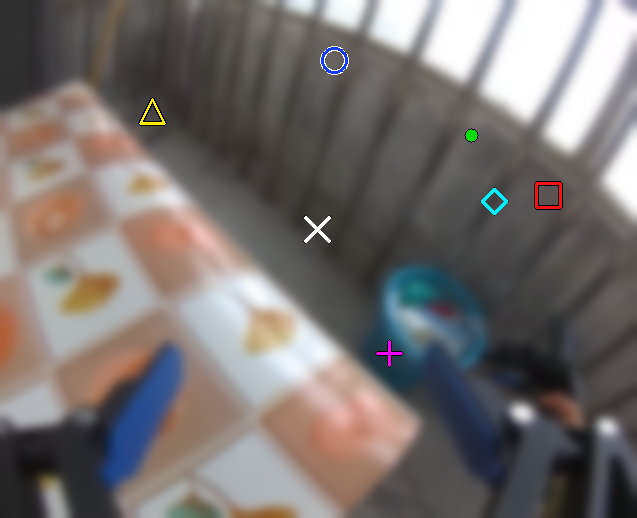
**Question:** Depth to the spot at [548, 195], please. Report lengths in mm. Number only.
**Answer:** 655

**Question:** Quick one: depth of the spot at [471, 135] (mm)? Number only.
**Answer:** 737

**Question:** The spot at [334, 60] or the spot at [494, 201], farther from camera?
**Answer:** spot at [334, 60]

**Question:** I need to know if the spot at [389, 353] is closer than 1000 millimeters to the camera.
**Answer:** yes

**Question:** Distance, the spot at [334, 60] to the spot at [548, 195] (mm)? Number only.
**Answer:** 701

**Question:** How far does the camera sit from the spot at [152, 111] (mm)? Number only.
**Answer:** 1110

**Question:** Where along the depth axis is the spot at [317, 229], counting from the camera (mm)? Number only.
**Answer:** 1108

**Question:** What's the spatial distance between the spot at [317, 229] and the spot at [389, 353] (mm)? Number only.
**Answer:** 552

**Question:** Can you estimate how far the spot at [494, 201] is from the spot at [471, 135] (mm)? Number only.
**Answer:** 211

